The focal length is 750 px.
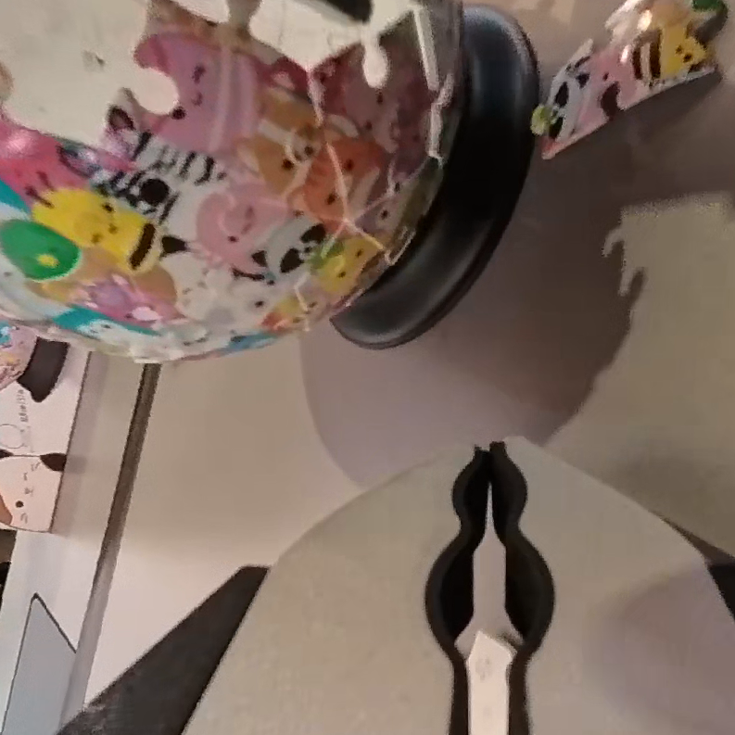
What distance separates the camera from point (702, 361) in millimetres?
124

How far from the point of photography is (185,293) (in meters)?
0.146

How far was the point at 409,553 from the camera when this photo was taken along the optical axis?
9.5cm

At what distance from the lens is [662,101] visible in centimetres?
14.9

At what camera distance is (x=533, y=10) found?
0.626 feet

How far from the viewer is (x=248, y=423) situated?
265mm

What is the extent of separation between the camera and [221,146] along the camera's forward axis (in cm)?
12.9

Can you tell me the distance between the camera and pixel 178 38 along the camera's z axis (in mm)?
122

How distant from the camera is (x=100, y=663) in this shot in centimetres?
33.2
